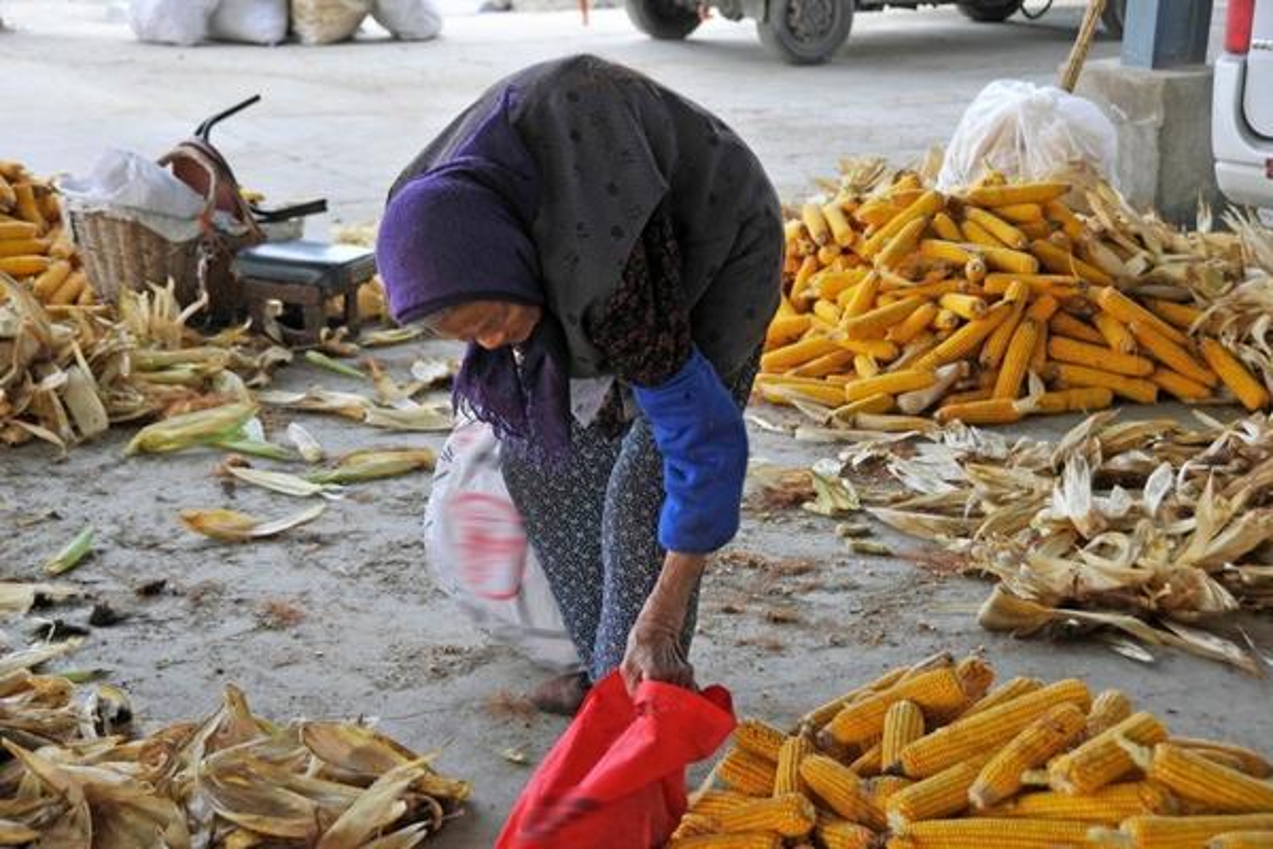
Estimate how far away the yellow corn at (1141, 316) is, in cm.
580.1
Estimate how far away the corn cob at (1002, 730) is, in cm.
284.4
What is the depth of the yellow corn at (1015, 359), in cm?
570.3
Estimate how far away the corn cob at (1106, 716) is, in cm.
290.8
